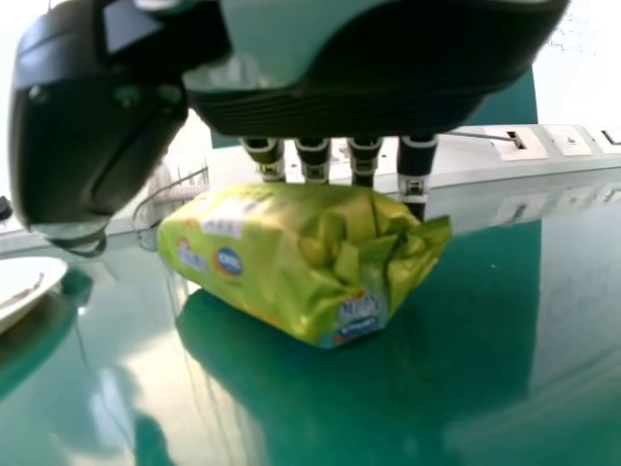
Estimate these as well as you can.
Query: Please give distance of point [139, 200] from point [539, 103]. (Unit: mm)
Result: approx 788 mm
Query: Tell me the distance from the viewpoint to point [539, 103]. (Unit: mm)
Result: 689 mm from the camera.
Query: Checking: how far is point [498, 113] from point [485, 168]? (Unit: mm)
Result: 182 mm or so.
